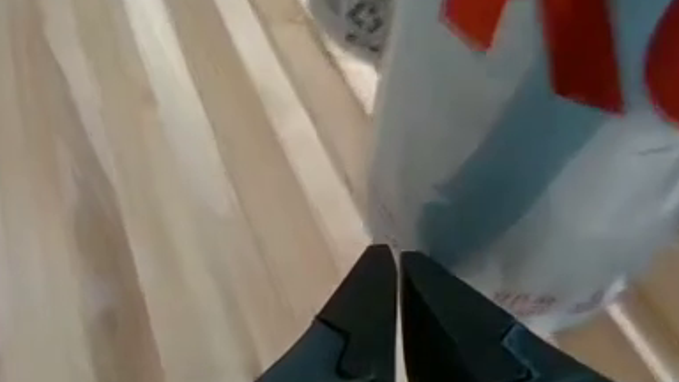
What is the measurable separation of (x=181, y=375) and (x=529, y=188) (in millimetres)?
76

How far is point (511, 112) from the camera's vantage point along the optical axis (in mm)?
77

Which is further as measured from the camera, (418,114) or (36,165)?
(36,165)

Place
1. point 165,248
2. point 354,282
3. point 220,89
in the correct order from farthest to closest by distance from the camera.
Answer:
1. point 220,89
2. point 165,248
3. point 354,282

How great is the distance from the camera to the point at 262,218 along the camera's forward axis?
138mm

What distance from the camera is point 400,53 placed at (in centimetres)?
9.1

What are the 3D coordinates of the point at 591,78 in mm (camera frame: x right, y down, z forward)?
(30, -14, 68)

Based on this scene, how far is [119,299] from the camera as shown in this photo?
0.12 metres

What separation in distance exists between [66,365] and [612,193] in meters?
0.10

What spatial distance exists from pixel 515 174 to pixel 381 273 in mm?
26

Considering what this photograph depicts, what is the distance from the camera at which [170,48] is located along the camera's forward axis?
172 mm

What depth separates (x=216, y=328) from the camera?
121mm

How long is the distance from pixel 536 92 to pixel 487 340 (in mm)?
32

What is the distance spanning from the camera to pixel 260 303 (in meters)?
0.12

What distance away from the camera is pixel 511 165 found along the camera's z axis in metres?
0.08

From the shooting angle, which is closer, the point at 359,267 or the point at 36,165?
the point at 359,267

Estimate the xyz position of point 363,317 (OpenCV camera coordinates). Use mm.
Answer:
(3, 17, 76)

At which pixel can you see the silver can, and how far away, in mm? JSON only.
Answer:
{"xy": [628, 48], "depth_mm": 63}
